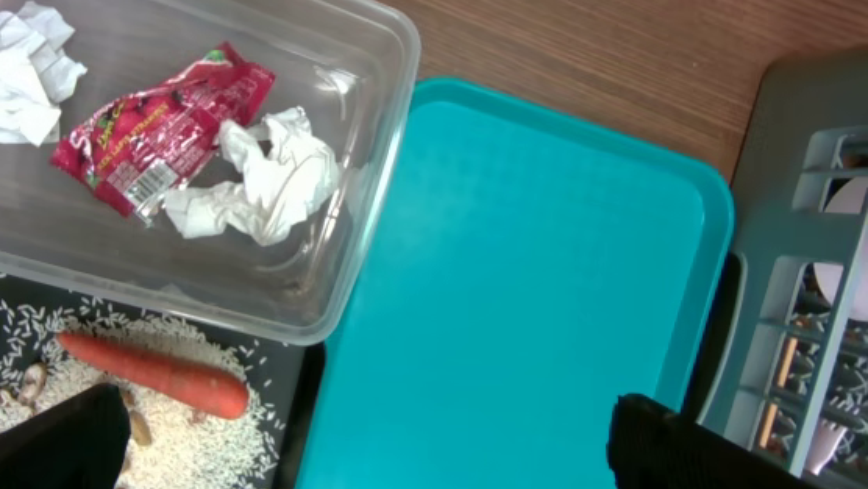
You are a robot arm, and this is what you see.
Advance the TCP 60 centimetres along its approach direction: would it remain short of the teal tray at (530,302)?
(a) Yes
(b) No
(b)
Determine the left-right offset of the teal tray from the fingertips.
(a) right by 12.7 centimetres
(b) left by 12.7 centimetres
(a)
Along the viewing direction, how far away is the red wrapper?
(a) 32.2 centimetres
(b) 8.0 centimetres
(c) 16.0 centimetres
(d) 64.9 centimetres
(a)
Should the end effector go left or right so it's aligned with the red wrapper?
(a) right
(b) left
(b)
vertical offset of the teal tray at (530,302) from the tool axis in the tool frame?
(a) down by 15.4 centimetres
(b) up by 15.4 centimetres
(a)
